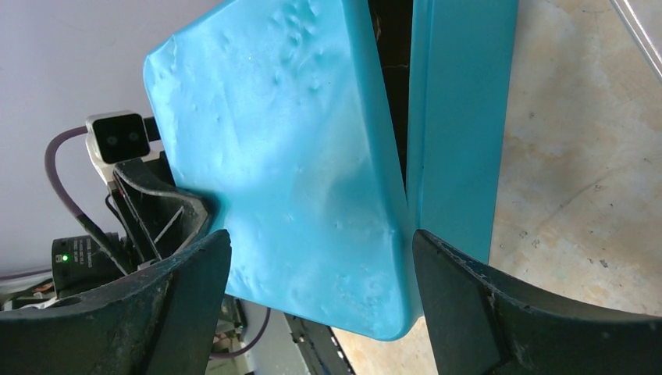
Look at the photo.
Question: what is distance between point <561, 160> and point <413, 122>
Measure in mm.
Answer: About 69 mm.

Question: Which sits closer to the camera, point <413, 122> or point <103, 194>, in this frame?
Answer: Point <413, 122>.

Question: Give the 3D distance separating point <421, 141> and point <432, 23>. Measure in mm.
Answer: About 47 mm.

Question: How much further away from here is point <69, 232> than point <432, 23> in mm?
Answer: About 539 mm.

Question: camera to point <307, 359> longer than camera to point <421, 141>? Yes or no?
Answer: Yes.

Question: What's the camera's distance to point <561, 160> in mm?
Answer: About 147 mm.

